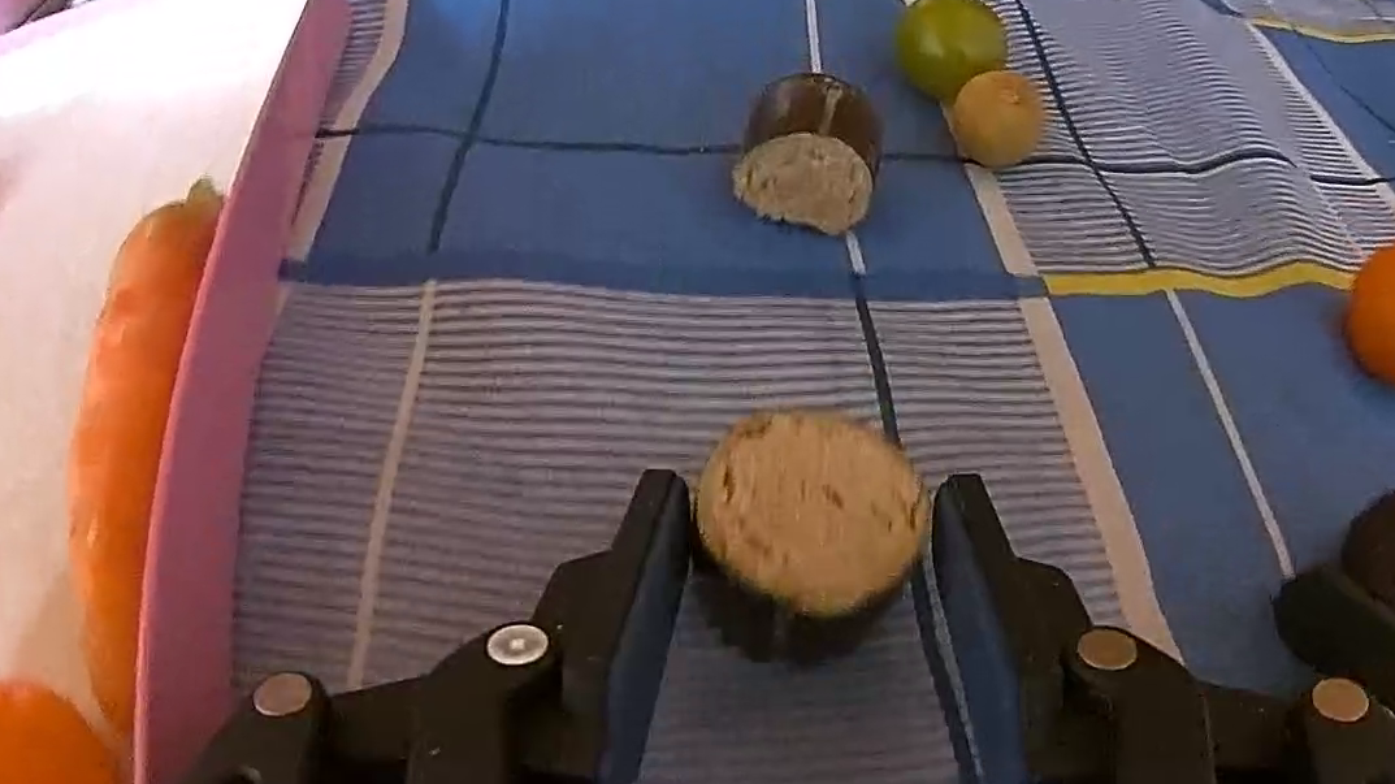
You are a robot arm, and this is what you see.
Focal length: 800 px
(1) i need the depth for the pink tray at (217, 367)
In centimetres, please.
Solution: Close to 10.7 cm.
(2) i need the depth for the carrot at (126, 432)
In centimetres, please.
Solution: Close to 9.2 cm.
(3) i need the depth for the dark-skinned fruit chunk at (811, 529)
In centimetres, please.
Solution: Close to 9.9 cm.
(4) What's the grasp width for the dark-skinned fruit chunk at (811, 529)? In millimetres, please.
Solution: My estimate is 30 mm.
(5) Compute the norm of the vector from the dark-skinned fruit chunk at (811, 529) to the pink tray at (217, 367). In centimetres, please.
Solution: Best guess: 10.1 cm.
